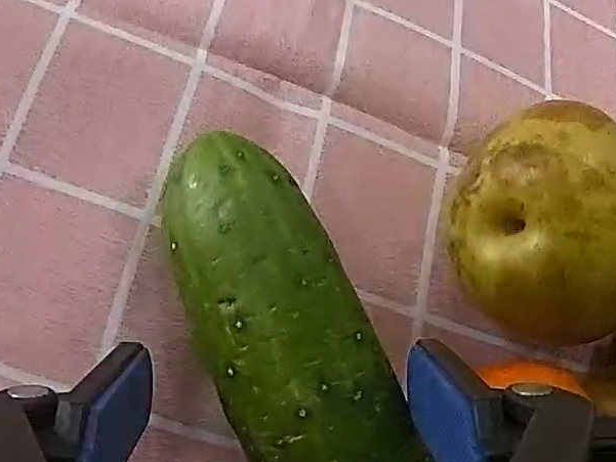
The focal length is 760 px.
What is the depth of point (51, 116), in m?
0.189
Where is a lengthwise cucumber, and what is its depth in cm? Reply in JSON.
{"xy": [275, 311], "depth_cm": 15.5}
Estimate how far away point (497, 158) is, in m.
0.177
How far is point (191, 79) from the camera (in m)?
0.207
